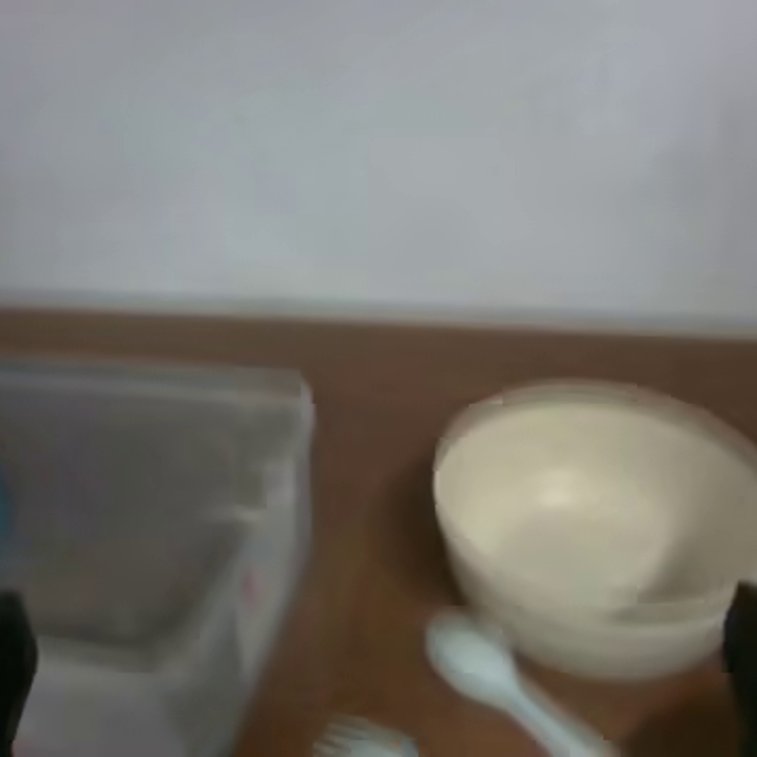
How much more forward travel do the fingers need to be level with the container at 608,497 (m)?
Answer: 0.277 metres
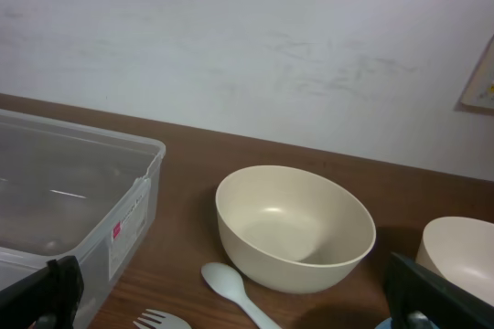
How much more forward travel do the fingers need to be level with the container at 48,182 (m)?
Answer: 0.262 metres
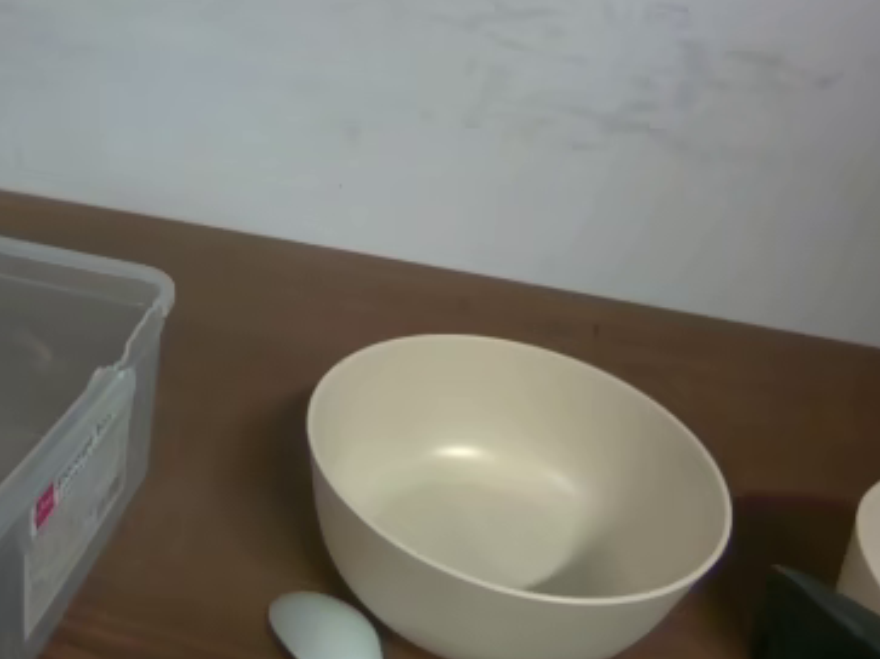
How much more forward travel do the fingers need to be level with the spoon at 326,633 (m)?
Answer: 0.148 metres
